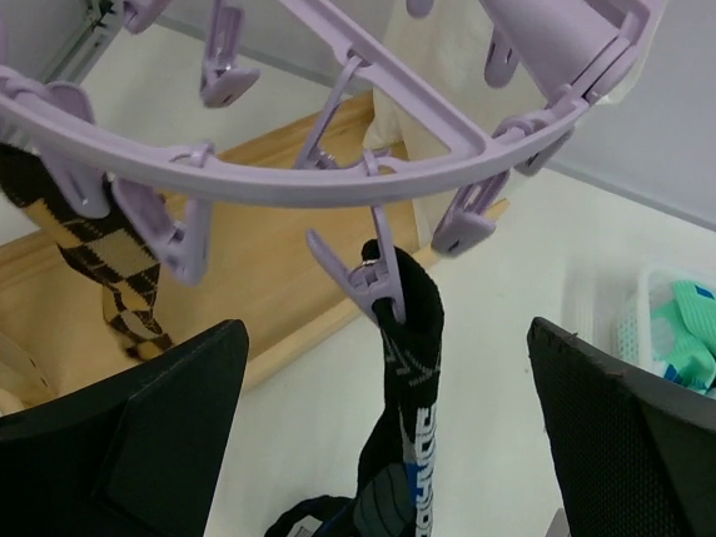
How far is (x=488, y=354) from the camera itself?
586 mm

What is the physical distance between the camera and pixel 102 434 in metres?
0.078

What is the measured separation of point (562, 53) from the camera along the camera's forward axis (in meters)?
0.188

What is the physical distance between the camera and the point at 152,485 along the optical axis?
3.69 inches

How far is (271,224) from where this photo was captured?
1.930 ft

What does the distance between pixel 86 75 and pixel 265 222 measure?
0.300 m

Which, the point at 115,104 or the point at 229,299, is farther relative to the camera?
the point at 115,104

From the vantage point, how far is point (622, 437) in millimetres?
86

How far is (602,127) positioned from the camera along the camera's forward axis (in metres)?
0.693

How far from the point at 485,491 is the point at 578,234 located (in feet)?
1.291

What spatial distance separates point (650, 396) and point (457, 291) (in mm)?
535

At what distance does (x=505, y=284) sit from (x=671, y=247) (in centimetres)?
31.9

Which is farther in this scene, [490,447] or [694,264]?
[694,264]

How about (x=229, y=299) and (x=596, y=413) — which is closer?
(x=596, y=413)

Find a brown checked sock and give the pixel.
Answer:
(110, 262)

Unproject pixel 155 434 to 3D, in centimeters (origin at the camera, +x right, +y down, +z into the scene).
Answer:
(-3.9, 3.2, 9.5)

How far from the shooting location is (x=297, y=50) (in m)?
0.704

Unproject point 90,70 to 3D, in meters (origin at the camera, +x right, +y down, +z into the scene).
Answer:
(-0.339, -0.251, 0.630)

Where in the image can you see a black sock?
(411, 393)
